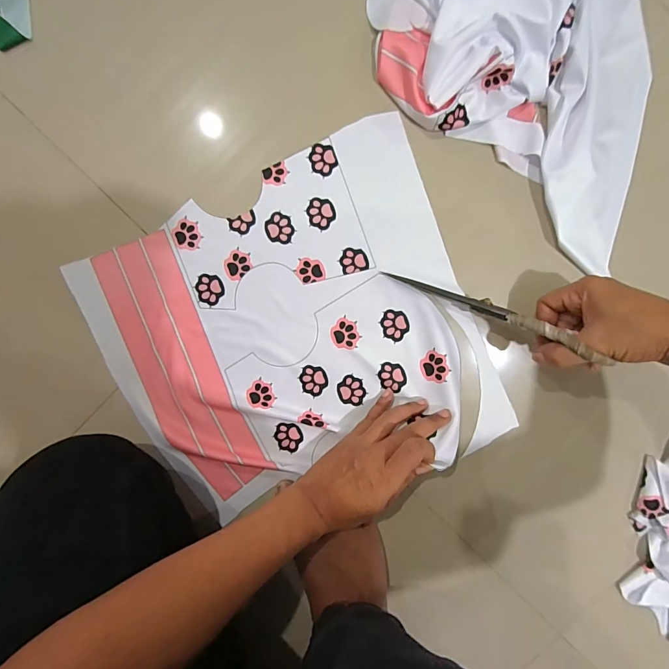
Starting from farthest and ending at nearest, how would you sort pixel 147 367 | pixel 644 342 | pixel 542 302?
1. pixel 147 367
2. pixel 542 302
3. pixel 644 342

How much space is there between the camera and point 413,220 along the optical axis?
450mm

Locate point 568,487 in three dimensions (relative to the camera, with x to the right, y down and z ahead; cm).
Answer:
(28.1, 18.3, 47.8)

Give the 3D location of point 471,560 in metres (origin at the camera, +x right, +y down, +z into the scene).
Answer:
(0.166, 0.274, 0.481)

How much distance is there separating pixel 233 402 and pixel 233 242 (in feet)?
0.622

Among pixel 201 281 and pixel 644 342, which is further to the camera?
pixel 201 281

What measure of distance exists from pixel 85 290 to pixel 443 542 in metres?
0.526

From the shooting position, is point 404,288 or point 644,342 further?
point 404,288

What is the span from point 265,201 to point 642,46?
457mm

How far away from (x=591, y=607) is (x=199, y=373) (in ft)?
1.835

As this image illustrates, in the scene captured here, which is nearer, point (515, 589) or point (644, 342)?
point (644, 342)

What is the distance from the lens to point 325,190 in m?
0.445

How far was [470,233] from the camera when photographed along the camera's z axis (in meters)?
0.467

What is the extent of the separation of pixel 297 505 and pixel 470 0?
0.548 meters

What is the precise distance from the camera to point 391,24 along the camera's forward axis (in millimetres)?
411

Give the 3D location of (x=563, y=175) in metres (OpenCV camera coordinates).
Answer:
(0.252, -0.176, 0.423)

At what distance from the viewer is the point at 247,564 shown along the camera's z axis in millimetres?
333

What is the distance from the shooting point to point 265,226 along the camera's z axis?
1.467 feet

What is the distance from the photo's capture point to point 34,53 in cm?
42.1

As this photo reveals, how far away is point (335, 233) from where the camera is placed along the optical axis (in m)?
0.450

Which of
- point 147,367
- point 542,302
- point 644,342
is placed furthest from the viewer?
point 147,367

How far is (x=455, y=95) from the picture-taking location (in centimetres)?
41.5

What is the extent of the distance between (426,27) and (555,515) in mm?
581
